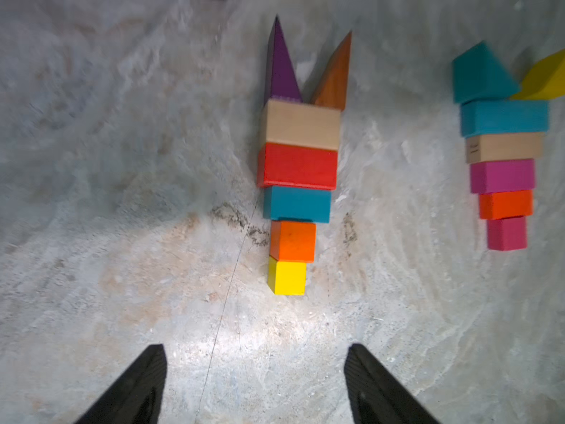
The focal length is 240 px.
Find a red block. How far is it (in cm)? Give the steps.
Position in the image: (290, 166)
Opposite edges: (296, 186), (298, 146)
Size in the image = √((298 - 296)² + (186 - 146)²) = 40 px
Real size ≈ 2.9 cm
Depth = focal length × real size / size in the image = 240 × 2.9 / 40 = 17.4 cm
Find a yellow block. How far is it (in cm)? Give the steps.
Position in the image: (287, 273)
Opposite edges: (285, 294), (288, 261)
Size in the image = √((288 - 285)² + (294 - 261)²) = 33 px
Real size ≈ 2.5 cm
Depth = focal length × real size / size in the image = 240 × 2.5 / 33 = 18.2 cm
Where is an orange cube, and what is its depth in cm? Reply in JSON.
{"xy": [292, 236], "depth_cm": 18.5}
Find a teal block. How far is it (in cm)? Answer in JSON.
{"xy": [483, 81], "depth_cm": 21.5}
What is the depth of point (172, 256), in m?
0.197
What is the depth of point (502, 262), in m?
0.253
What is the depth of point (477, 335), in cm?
25.1
